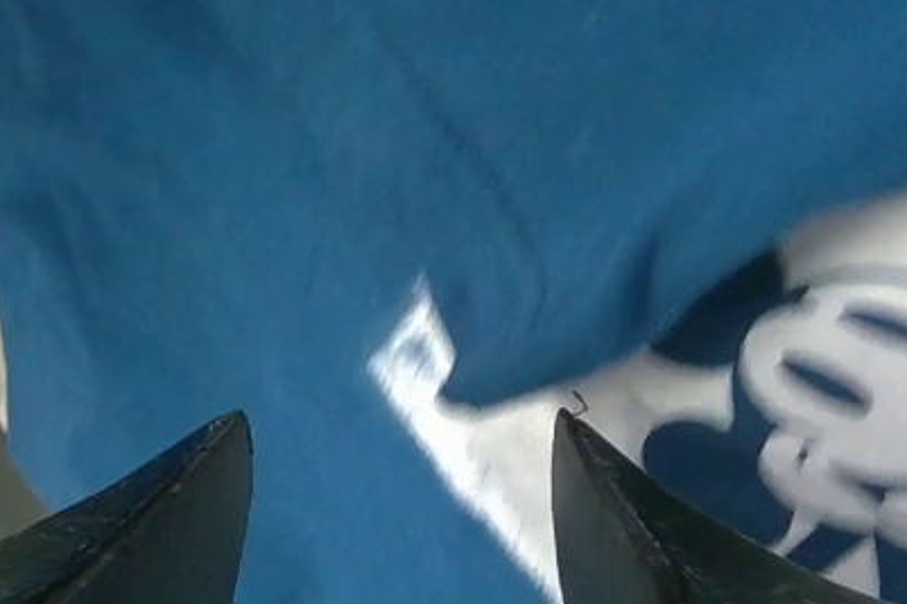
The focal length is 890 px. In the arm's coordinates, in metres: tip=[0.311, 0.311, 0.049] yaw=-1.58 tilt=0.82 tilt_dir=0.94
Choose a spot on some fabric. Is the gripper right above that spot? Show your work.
Fabric: at (514, 64)
Where the gripper would land: (476, 389)
Offset right in the picture ≈ 0.001 m
Offset up in the picture ≈ 0.057 m
Picture right, in the arm's axes = (cos(yaw), sin(yaw)) = (cos(-1.58), sin(-1.58)) = (-0.009, -1.000)
Picture up, in the arm's axes = (-sin(yaw), cos(yaw)) = (1.000, -0.009)
Move = offset right × picture right + offset up × picture up = 0.001 × (-0.009, -1.000) + 0.057 × (1.000, -0.009) = (0.057, -0.002) m
New position = tip + move = (0.311, 0.311) + (0.057, -0.002) = (0.368, 0.309) m
Distance to move = √(0.057² + (-0.002)²) = 0.057 m
Lined up (within 0.02 m)? 0.057 ≥ 0.02, so no
